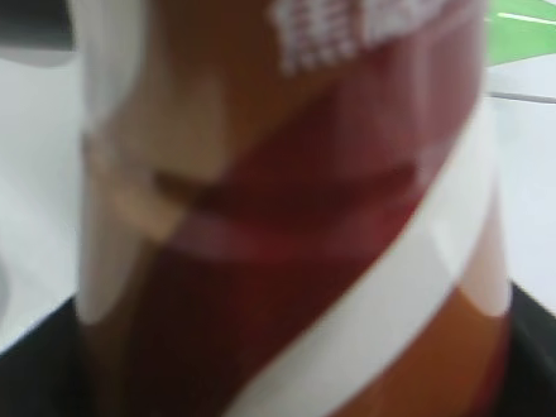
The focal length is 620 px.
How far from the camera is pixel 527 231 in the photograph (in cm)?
29.1

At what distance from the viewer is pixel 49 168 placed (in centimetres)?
21.5

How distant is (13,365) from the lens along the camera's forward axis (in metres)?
0.079

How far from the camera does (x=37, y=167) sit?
8.28 inches

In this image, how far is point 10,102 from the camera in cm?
19.6

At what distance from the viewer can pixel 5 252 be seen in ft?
0.671

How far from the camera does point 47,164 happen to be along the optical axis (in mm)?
214

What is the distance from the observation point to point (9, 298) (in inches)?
8.29

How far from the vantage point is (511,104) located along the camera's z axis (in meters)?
0.291
